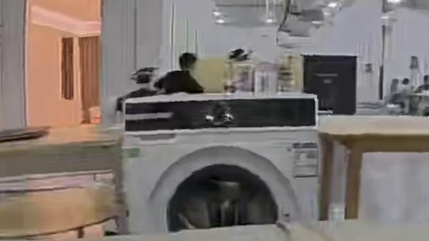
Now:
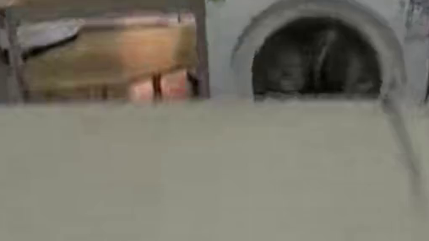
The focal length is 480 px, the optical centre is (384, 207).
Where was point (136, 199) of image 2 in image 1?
out of view
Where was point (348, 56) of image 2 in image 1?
[248, 198]
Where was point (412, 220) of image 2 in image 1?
out of view
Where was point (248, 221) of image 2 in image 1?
out of view
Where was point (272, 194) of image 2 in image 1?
out of view
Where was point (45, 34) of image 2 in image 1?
out of view
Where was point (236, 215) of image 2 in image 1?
out of view
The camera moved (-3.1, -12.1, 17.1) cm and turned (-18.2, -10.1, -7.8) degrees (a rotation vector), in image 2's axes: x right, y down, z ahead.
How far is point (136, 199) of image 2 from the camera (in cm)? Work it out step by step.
In image 1: out of view, so can't triangulate
Depth by eye: about 52.4 cm
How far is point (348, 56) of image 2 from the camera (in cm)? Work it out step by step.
In image 1: (248, 198)
Lens distortion: too large to triangulate
Depth by eye: about 123.6 cm
